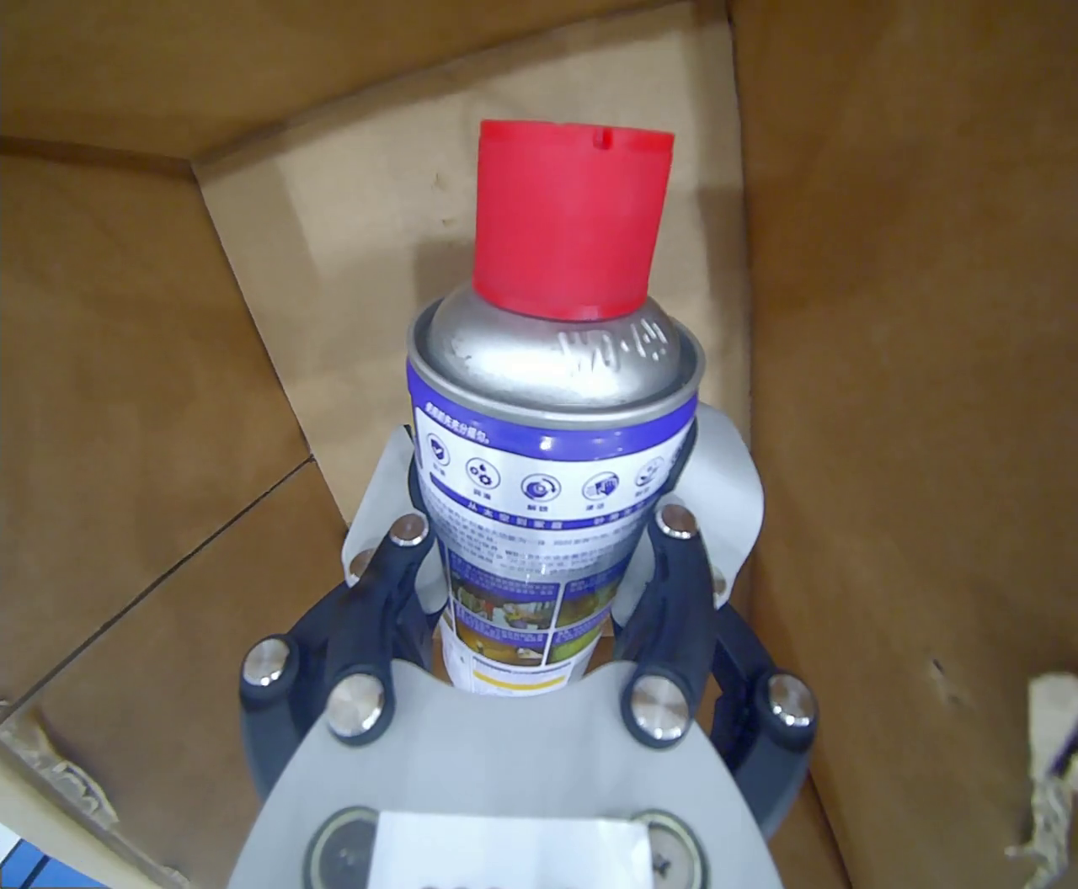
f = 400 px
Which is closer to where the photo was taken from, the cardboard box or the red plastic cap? the red plastic cap
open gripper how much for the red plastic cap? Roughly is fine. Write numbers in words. three centimetres
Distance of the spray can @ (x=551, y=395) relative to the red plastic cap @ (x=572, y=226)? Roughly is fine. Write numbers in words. three centimetres
